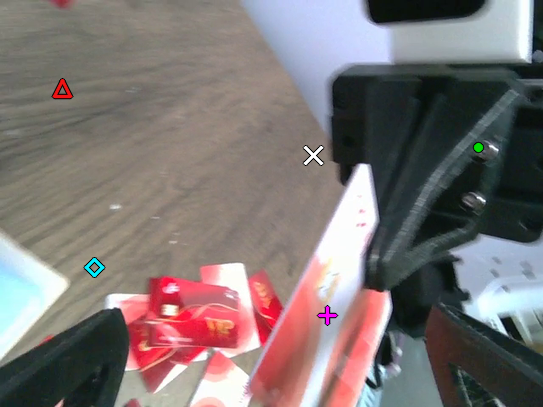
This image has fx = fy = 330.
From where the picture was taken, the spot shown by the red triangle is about 278 millimetres away.
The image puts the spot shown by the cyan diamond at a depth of 246 millimetres.
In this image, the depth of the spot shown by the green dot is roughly 105 millimetres.
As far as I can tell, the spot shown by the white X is 565 millimetres from the camera.
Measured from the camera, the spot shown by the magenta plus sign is 77 millimetres away.
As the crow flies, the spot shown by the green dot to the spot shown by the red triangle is 310 millimetres.
